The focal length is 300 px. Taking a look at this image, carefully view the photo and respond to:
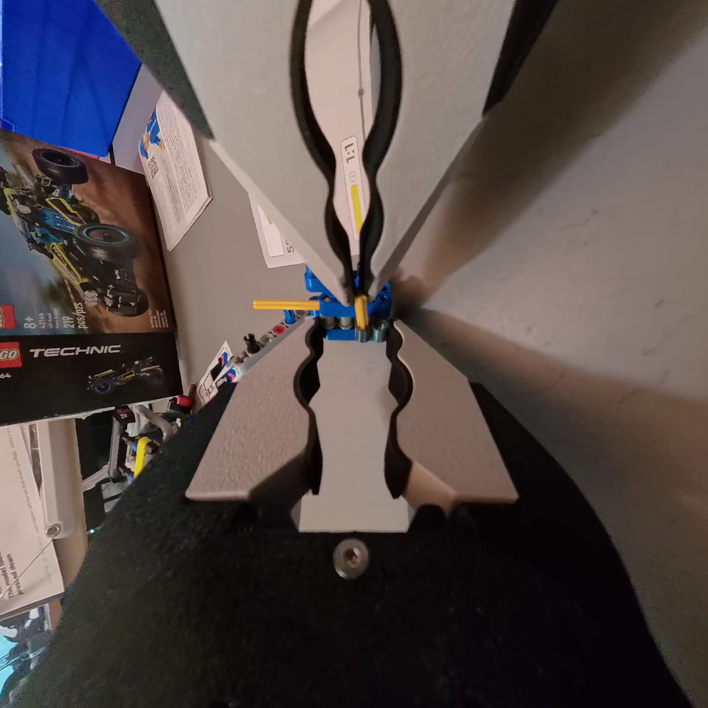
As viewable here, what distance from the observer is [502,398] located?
0.405 feet

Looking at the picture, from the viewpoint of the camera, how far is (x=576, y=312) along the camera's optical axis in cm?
10.6

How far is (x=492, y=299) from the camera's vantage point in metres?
0.123

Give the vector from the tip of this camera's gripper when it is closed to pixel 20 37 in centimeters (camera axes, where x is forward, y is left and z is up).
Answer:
(12.7, 31.3, 28.3)

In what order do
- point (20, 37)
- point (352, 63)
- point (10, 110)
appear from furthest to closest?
point (10, 110), point (20, 37), point (352, 63)

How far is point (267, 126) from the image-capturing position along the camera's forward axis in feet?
0.202

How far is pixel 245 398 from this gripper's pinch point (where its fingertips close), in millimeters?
77

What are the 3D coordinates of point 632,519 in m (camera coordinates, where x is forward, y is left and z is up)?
(0.100, -0.094, -0.056)

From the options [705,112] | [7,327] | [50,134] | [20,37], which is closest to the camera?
[705,112]

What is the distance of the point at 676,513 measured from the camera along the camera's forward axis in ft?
0.306

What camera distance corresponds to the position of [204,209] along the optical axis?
26.8 cm

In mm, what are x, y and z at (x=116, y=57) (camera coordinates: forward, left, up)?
(319, 255, 319)

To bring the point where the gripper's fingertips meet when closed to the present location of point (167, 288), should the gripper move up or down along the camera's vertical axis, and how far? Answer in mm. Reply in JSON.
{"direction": "up", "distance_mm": 60}

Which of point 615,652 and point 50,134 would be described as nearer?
point 615,652

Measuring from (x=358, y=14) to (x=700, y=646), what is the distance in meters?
0.266

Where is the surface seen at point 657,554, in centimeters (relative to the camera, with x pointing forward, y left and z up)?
(9.7, -9.9, -6.5)

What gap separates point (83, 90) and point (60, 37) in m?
0.060

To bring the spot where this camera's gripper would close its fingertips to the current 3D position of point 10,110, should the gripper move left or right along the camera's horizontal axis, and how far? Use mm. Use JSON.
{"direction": "left", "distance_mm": 394}

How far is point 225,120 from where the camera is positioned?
60 millimetres

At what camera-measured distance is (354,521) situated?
18.2 centimetres

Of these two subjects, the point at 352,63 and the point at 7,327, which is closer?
the point at 352,63

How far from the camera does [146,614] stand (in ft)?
0.143

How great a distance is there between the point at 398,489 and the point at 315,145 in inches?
3.39

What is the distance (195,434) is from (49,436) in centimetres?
34.6

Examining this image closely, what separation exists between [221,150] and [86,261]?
12.30 inches

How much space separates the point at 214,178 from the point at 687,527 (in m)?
0.342

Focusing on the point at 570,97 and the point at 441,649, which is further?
the point at 570,97
